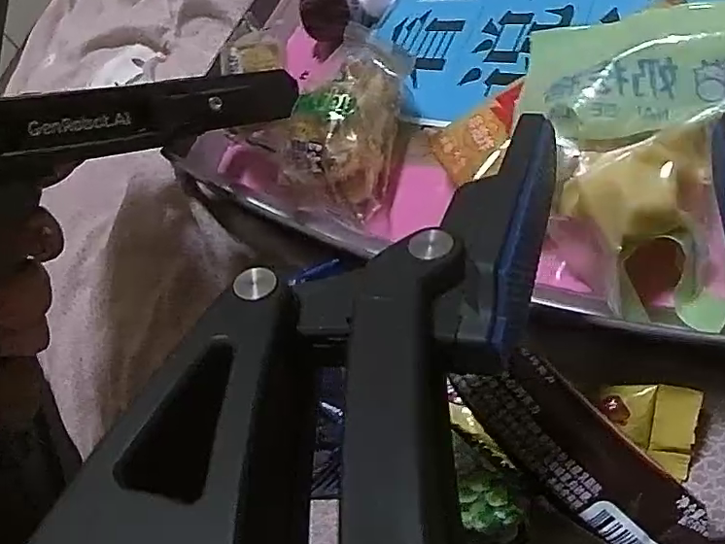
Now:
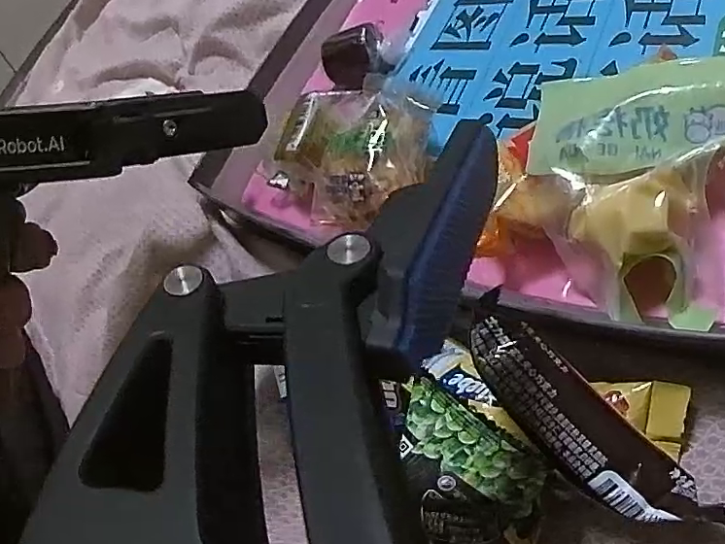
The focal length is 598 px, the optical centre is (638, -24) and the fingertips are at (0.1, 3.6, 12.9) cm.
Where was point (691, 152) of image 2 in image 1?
[704, 112]
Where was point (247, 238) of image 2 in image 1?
[224, 213]
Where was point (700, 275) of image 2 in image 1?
[713, 258]
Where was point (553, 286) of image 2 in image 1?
[544, 269]
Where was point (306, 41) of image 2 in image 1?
out of view
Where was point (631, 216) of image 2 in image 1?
[632, 190]
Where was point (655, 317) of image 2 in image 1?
[661, 307]
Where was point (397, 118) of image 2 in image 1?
[366, 79]
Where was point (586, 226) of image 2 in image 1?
[580, 202]
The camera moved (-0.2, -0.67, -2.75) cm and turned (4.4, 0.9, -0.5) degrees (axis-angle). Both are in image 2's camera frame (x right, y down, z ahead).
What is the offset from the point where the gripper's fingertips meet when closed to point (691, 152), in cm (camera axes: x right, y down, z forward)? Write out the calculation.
In image 1: (704, 112)
Lens distortion: too large to triangulate
Depth ≈ 17.1 cm
Right of the camera ≈ 1.6 cm
Down from the camera ≈ 5.2 cm
Offset = (right, down, depth) - fingertips = (1.6, 5.2, 17.1) - (0.1, 3.6, 12.9) = (1.5, 1.6, 4.2) cm
Would closing now pinch that exact spot? no
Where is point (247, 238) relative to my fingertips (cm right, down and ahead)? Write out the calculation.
In image 1: (224, 213)
Lens distortion: too large to triangulate
Depth ≈ 20.9 cm
Right of the camera ≈ -17.7 cm
Down from the camera ≈ 11.9 cm
Offset = (right, down, depth) - fingertips = (-17.7, 11.9, 20.9) - (0.1, 3.6, 12.9) = (-17.8, 8.3, 8.0) cm
Would closing now pinch that exact spot? no
